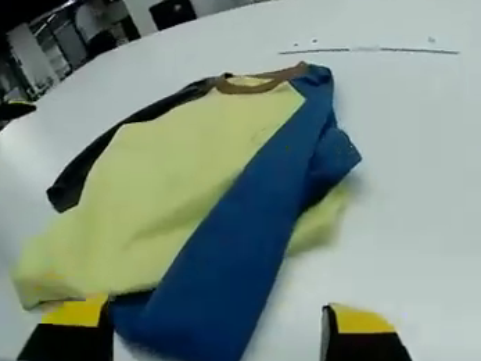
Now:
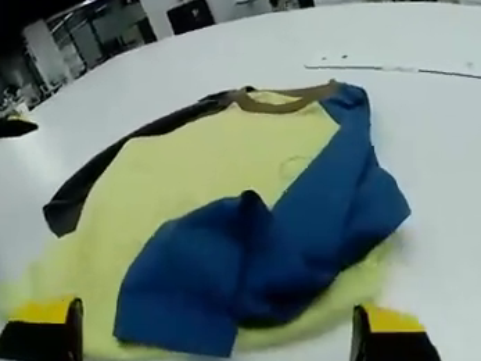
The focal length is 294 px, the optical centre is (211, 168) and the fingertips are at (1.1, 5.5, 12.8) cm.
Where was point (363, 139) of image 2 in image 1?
[326, 108]
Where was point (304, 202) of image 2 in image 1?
[271, 162]
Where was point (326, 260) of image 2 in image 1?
[289, 208]
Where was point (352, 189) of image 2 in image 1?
[312, 147]
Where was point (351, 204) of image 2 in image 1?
[310, 159]
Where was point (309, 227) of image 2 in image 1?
[275, 183]
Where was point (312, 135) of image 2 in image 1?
[281, 108]
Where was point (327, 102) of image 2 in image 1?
[296, 80]
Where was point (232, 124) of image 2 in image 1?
[212, 106]
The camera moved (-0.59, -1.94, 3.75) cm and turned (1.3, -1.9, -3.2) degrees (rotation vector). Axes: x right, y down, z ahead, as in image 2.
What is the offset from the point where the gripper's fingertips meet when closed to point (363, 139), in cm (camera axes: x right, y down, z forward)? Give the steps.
Same point in image 1: (326, 108)
Lens distortion: too large to triangulate
Estimated depth ≈ 20.7 cm
Right of the camera ≈ 11.9 cm
Down from the camera ≈ -2.2 cm
From the fingertips = (right, down, depth) - fingertips = (11.9, -2.2, 20.7) - (1.1, 5.5, 12.8) = (10.8, -7.7, 7.9) cm
Would the fingertips close on that exact spot? no
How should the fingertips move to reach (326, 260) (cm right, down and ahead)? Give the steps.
Same point in image 1: (289, 208)
Lens distortion: too large to triangulate
Estimated depth ≈ 14.0 cm
Right of the camera ≈ 6.0 cm
Down from the camera ≈ 4.8 cm
From the fingertips = (right, down, depth) - fingertips = (6.0, 4.8, 14.0) - (1.1, 5.5, 12.8) = (4.9, -0.7, 1.2) cm
Would the fingertips close on that exact spot? maybe
